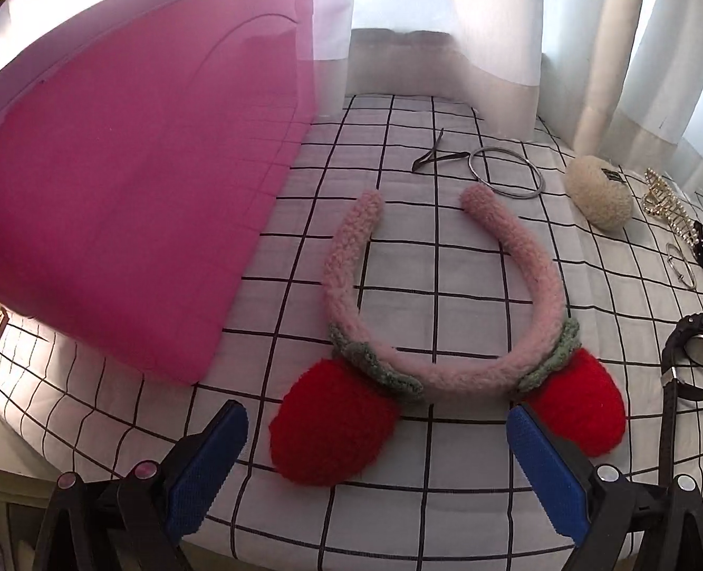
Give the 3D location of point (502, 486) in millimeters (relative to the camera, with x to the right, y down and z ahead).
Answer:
(77, 104, 132)

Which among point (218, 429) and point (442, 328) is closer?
point (218, 429)

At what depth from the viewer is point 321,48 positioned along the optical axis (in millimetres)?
257

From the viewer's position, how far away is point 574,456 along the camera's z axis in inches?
2.51

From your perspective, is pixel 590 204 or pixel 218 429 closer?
pixel 218 429

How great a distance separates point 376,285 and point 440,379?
3.25 inches

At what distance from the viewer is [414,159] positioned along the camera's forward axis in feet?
0.887

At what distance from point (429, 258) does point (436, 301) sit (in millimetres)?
33

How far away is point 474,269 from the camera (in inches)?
8.11

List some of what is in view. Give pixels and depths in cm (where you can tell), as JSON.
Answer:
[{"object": "thin metal bangle", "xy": [507, 174]}, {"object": "dark hairpin", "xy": [433, 158], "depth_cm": 27.2}, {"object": "pink box", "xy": [114, 213], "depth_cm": 8.6}, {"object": "pink fluffy headband", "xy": [547, 297], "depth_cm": 16.3}]

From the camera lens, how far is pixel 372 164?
0.270m

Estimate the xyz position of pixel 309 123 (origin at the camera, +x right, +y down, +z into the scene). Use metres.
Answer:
(-0.046, -0.167, 0.303)

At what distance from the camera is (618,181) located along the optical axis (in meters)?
0.198

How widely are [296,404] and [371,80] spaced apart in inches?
14.36

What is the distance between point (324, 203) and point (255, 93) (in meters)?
0.104

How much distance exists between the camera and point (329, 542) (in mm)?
120

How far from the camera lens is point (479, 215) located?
218 millimetres

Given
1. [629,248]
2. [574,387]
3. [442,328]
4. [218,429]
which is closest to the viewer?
[218,429]
